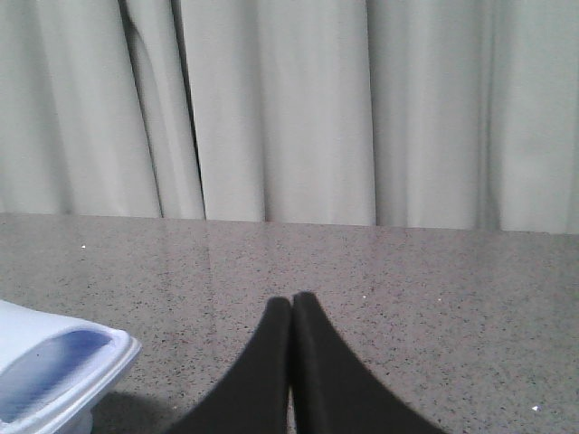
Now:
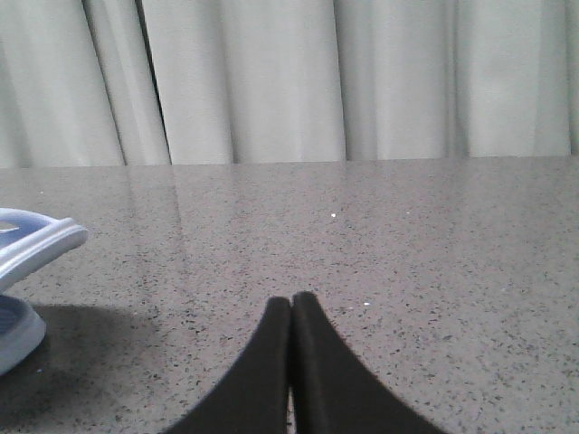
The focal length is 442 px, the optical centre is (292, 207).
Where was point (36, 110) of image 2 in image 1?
[82, 161]
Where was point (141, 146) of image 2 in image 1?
[178, 200]
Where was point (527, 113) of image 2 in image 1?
[561, 191]
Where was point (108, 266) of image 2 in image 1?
[148, 345]
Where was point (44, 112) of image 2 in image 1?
[89, 163]
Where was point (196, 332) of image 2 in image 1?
out of view
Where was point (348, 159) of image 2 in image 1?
[378, 224]
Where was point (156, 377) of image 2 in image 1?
out of view
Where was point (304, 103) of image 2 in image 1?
[337, 169]
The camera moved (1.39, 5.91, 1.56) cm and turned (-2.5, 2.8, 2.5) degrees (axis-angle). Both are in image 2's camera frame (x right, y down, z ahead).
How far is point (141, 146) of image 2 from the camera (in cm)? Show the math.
Same point in image 1: (178, 200)
Lens distortion: small
Without the rotation = (178, 200) rotated by (2.5, -2.8, -2.5) degrees = (154, 186)
Disparity in y = 186 - 146 = 40 px
Pixels from centre = 186 - 207 = -21 px
Depth = (focal length · move down - pixels from centre · move ahead) / disparity = (442 · 5.91 - (-21) · 1.56) / 40 = (2612.22 - (-32.76)) / 40 = 2644.98 / 40 = 66.1 cm
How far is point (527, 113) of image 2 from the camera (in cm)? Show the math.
Same point in image 1: (561, 191)
Lens distortion: small
Without the rotation = (561, 191) rotated by (2.5, -2.8, -2.5) degrees = (532, 161)
Disparity in y = 161 - 113 = 48 px
Pixels from centre = 161 - 207 = -46 px
Depth = (focal length · move down - pixels from centre · move ahead) / disparity = (442 · 5.91 - (-46) · 1.56) / 48 = (2612.22 - (-71.76)) / 48 = 2683.98 / 48 = 55.9 cm
